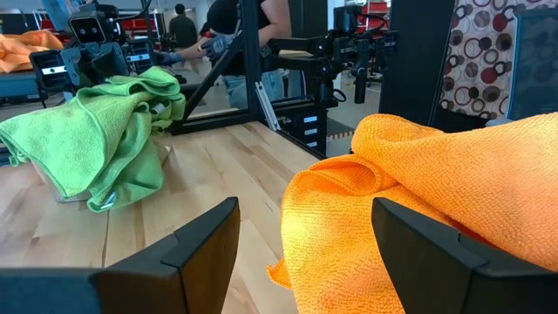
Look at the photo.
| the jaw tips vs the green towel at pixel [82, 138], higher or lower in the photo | Lower. |
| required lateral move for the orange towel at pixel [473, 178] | Right. |
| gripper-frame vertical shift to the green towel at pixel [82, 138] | 0.043 m down. |
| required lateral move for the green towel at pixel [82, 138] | Left. |
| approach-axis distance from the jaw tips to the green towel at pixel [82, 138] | 0.255 m. |
